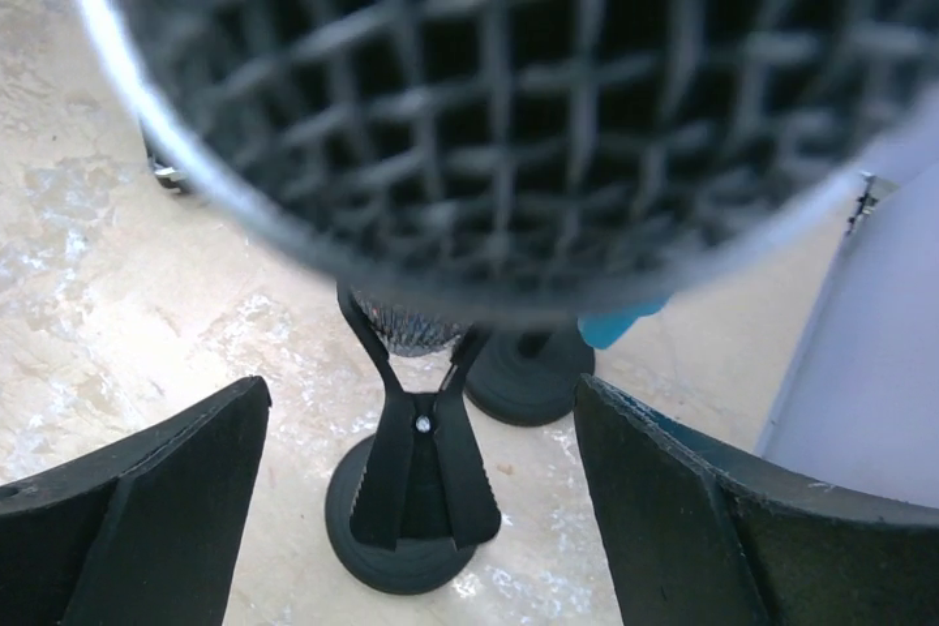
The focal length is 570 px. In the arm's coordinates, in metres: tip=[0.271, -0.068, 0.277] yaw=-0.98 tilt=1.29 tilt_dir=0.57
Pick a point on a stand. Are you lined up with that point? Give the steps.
Stand: pixel (530, 364)
Going straight down, the gripper lands at: (416, 420)
Gap right in the picture ≈ 0.095 m
Gap up in the picture ≈ 0.120 m
Picture right, in the arm's axes = (cos(yaw), sin(yaw)) = (cos(-0.98), sin(-0.98)) = (0.557, -0.830)
Picture up, in the arm's axes = (-sin(yaw), cos(yaw)) = (0.830, 0.557)
Move = gap right × picture right + gap up × picture up = 0.095 × (0.557, -0.830) + 0.120 × (0.830, 0.557) = (0.153, -0.012) m
New position = tip + move = (0.271, -0.068) + (0.153, -0.012) = (0.424, -0.080) m
Distance to move = √(0.153² + (-0.012)²) = 0.153 m
Lined up (within 0.02 m)? 0.153 ≥ 0.02, so no
